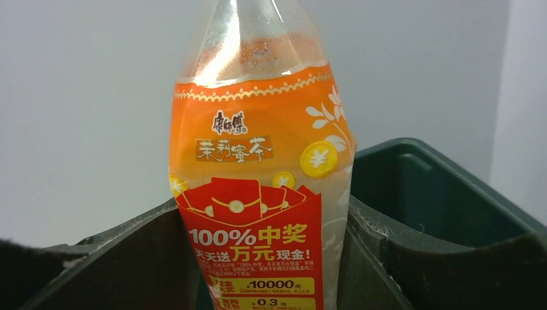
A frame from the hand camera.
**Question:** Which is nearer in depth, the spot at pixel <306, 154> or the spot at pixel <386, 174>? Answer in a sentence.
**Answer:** In this photo, of the spot at pixel <306, 154> and the spot at pixel <386, 174>, the one closer to the camera is the spot at pixel <306, 154>.

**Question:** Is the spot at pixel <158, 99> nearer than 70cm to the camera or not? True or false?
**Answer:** True

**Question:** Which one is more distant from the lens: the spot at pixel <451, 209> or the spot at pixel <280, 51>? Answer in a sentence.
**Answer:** Between the spot at pixel <280, 51> and the spot at pixel <451, 209>, the one that lies farther from the camera is the spot at pixel <451, 209>.

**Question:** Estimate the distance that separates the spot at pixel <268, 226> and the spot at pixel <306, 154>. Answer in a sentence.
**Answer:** Between the spot at pixel <268, 226> and the spot at pixel <306, 154>, the distance is 2.4cm.

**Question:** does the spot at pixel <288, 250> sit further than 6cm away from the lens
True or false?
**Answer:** True

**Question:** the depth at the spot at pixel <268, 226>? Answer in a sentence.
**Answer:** In this image, the depth of the spot at pixel <268, 226> is roughly 8.3cm.

